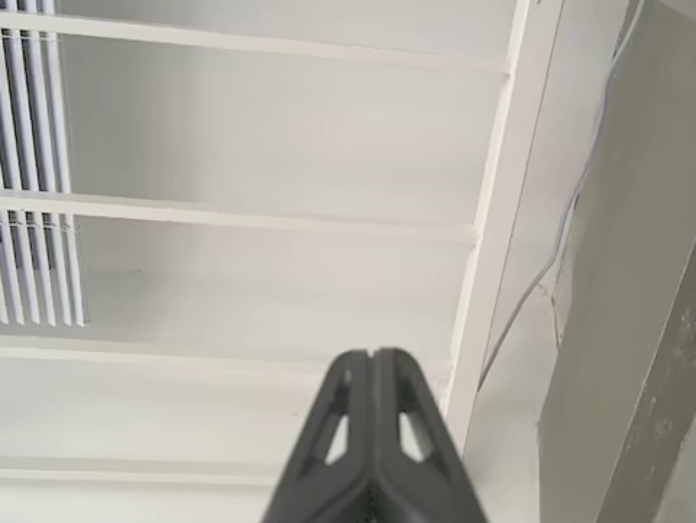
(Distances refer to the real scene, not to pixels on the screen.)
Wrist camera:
Give an estimate of the distance between the spot at (281, 122) and the spot at (521, 519). Reply in plain English. Answer: The segment joining the spot at (281, 122) and the spot at (521, 519) has a length of 0.636 m.
What is the true 3D distance from the spot at (592, 396) to the spot at (334, 183)? Reply in plain English. Answer: As the crow flies, the spot at (592, 396) to the spot at (334, 183) is 0.410 m.
Need the closer of the spot at (541, 380) and the spot at (677, 391) to the camera. Reply in plain English. Answer: Of the spot at (541, 380) and the spot at (677, 391), the shallower in depth is the spot at (677, 391).
Hey, which is nearer the camera, the spot at (640, 333) or the spot at (521, 519)? Reply in plain English. Answer: Between the spot at (640, 333) and the spot at (521, 519), the one closer to the camera is the spot at (640, 333).
How far off is the spot at (334, 183) from whoever took this picture? Reply in plain English. Answer: From the viewpoint of this photo, the spot at (334, 183) is 0.911 m away.
